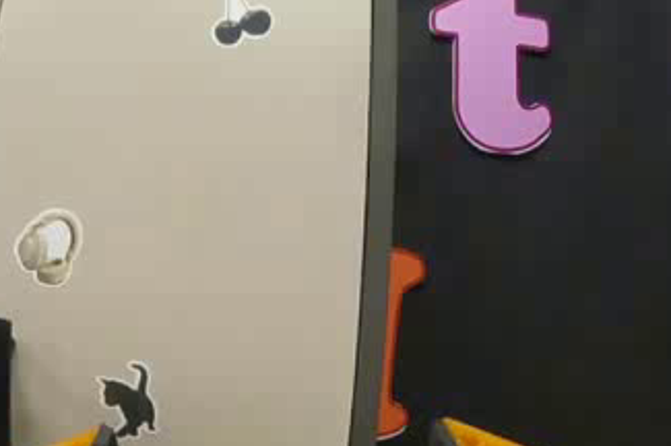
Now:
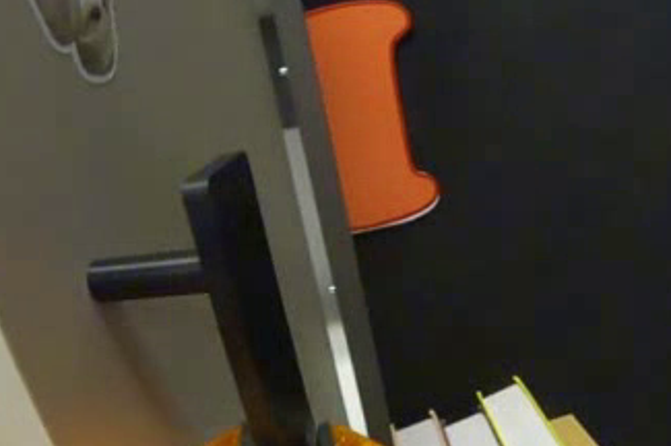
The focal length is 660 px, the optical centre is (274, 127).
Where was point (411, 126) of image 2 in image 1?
[398, 364]
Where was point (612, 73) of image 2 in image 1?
[592, 343]
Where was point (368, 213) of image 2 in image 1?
hidden
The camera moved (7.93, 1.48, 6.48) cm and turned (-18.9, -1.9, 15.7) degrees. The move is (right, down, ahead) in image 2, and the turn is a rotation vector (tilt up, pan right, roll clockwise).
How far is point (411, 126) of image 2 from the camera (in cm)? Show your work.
Match in image 1: (398, 364)
Lens distortion: too large to triangulate
Depth by eye ≈ 87.0 cm
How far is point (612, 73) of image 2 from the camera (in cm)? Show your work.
Match in image 1: (592, 343)
Lens distortion: too large to triangulate
Depth by eye ≈ 83.0 cm
